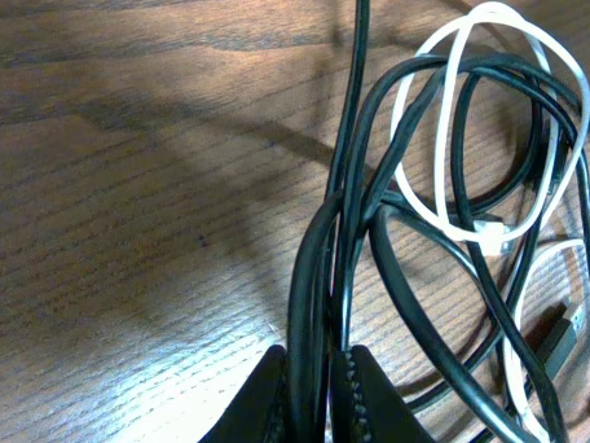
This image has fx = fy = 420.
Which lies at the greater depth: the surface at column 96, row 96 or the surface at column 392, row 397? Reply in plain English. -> The farther one is the surface at column 96, row 96.
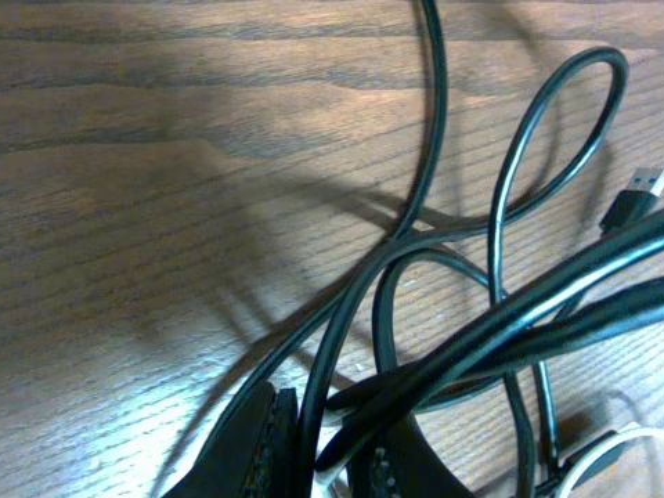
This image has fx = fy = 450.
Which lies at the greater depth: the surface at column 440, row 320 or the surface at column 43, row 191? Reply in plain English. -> The farther one is the surface at column 440, row 320.
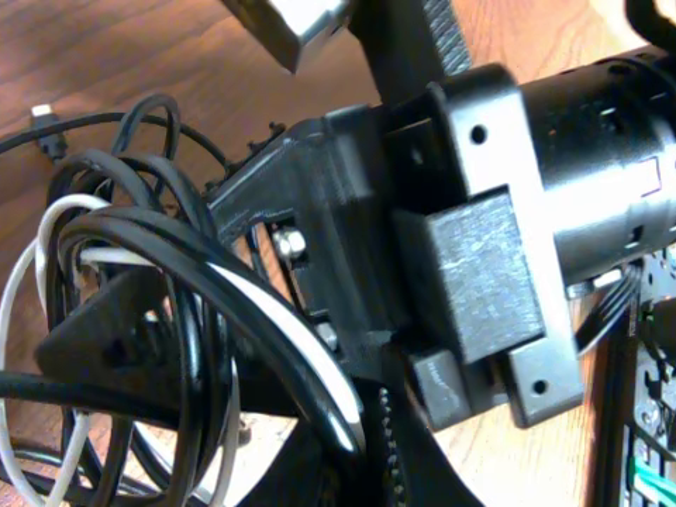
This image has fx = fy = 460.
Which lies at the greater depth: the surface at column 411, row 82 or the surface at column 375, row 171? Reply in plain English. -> The farther one is the surface at column 411, row 82.
